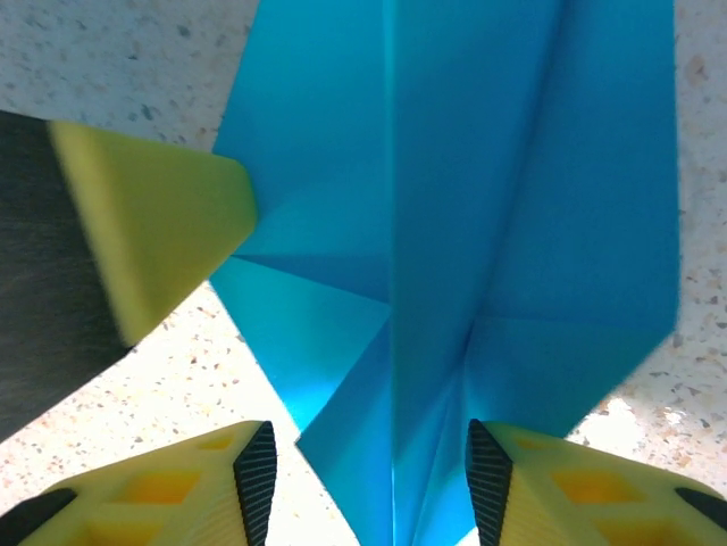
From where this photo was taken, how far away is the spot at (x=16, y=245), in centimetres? 6.0 cm
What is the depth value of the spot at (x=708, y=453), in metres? 0.102 m
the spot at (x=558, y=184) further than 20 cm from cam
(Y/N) N
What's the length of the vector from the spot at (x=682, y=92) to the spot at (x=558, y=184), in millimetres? 29 mm
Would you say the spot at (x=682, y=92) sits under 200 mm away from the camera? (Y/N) Y
